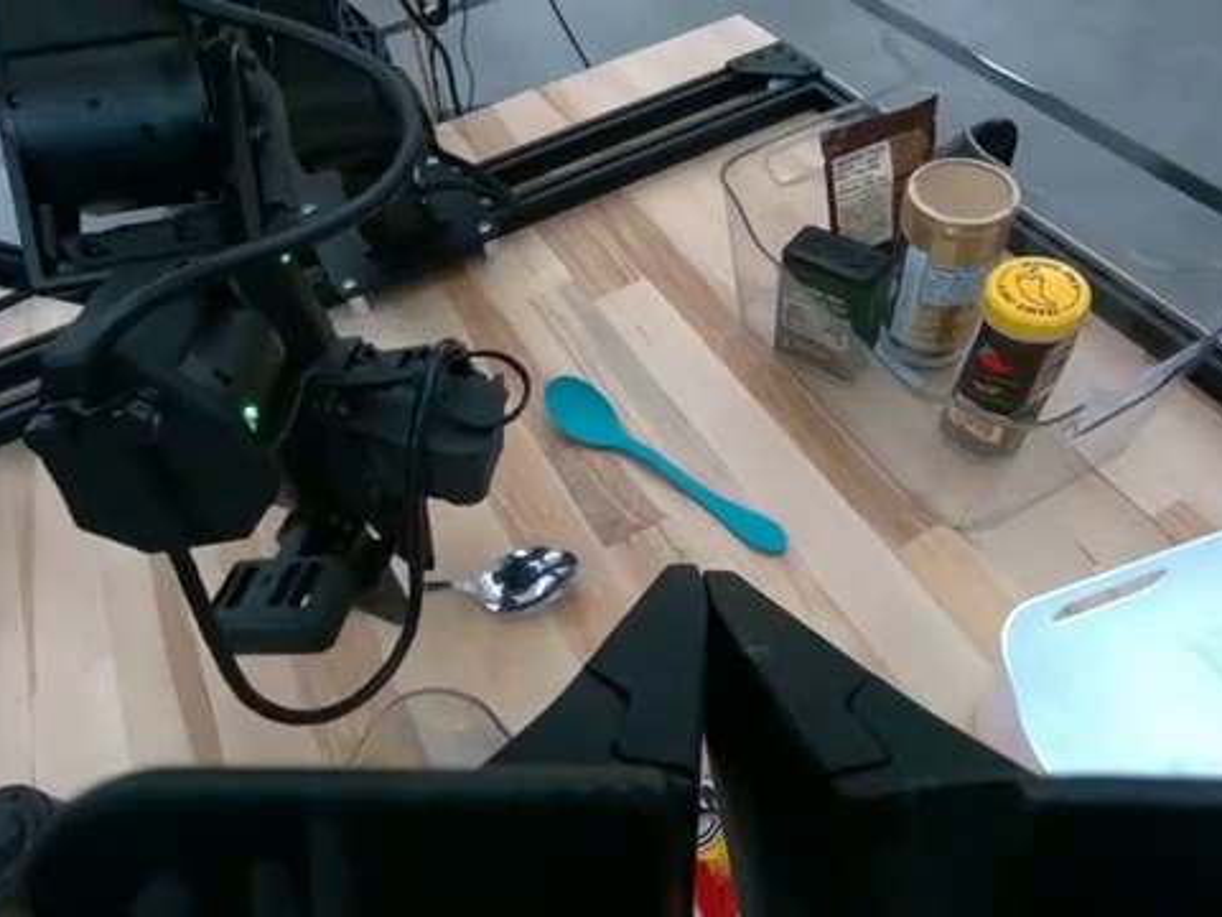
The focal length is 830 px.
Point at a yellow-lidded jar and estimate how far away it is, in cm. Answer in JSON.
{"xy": [1037, 291], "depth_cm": 39.9}
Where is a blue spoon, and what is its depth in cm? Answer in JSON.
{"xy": [579, 406], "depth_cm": 51.9}
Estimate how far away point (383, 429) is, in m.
0.331
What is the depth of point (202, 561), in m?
0.467
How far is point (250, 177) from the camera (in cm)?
26.1
